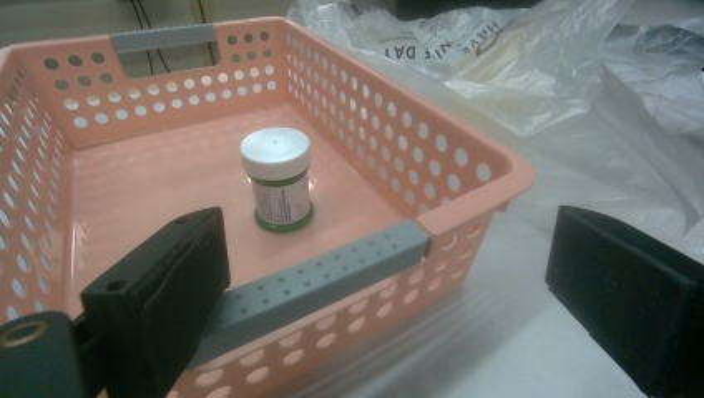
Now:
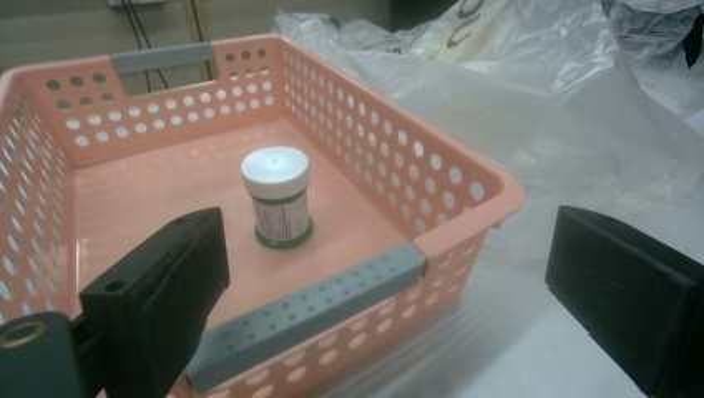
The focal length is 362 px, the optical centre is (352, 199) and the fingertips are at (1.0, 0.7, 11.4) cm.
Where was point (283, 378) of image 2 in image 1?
[279, 360]
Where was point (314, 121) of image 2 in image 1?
[317, 106]
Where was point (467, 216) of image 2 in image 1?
[473, 195]
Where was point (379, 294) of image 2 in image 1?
[380, 272]
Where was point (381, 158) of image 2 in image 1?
[384, 141]
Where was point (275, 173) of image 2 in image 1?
[276, 153]
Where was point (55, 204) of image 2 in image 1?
[51, 184]
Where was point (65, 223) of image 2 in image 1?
[61, 203]
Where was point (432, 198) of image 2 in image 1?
[436, 180]
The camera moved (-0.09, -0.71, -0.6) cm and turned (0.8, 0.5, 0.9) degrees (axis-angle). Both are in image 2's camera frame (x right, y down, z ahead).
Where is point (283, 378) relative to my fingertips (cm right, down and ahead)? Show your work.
Same point in image 1: (279, 360)
Lens distortion: small
Without the rotation = (279, 360) rotated by (-0.8, -0.5, -0.9) degrees = (278, 368)
Disparity in y = 368 − 378 = -10 px
Pixels from centre = 368 − 199 = 169 px
Depth = (focal length × move down − pixels from centre × move ahead) ÷ disparity = (362 × (-0.71) − 169 × (-0.6)) ÷ (-10) = (-257.02 − (-101.4)) ÷ (-10) = -155.62 ÷ (-10) = 15.6 cm
Right of the camera = (x − centre x) × depth ÷ focal length = (283 − 352) × 15.6 ÷ 362 = -3.0 cm
Down from the camera = (y − centre y) × depth ÷ focal length = (378 − 199) × 15.6 ÷ 362 = 7.7 cm
From the fingertips = (right, down, depth) − fingertips = (-3.0, 7.7, 15.6) − (1.0, 0.7, 11.4) = (-4.0, 7.0, 4.2) cm
Between the fingers? no
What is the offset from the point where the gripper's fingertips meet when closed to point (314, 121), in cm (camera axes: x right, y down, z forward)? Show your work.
Same point in image 1: (317, 106)
Lens distortion: small
Without the rotation = (317, 106) rotated by (-0.8, -0.5, -0.9) degrees = (313, 112)
Disparity in y = 112 − 121 = -9 px, too small to triangulate
Depth by eye ≈ 31.7 cm
Right of the camera = (x − centre x) × depth ÷ focal length = (314 − 352) × 31.7 ÷ 362 = -3.3 cm
Down from the camera = (y − centre y) × depth ÷ focal length = (121 − 199) × 31.7 ÷ 362 = -6.8 cm
From the fingertips = (right, down, depth) − fingertips = (-3.3, -6.8, 31.7) − (1.0, 0.7, 11.4) = (-4.3, -7.5, 20.3) cm
Between the fingers? no
